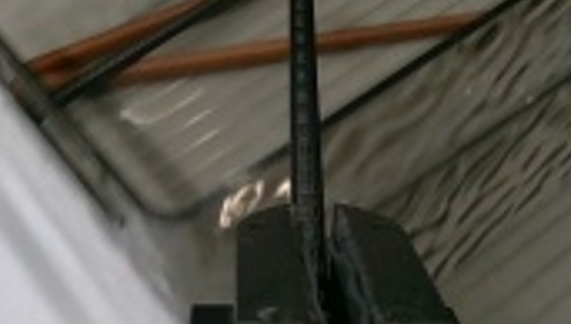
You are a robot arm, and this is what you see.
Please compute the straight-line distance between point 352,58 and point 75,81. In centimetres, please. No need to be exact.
approximately 11 cm
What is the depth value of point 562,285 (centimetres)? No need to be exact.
approximately 24 cm
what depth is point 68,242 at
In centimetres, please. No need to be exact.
approximately 26 cm
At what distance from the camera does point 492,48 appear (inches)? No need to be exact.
approximately 9 in
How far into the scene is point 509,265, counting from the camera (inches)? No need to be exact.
approximately 10 in
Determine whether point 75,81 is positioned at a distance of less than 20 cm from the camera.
no
